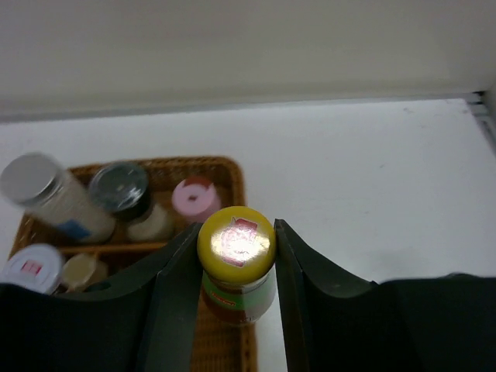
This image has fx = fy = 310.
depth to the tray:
35.6cm
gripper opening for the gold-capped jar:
2.7cm
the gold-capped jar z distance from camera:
12.0cm
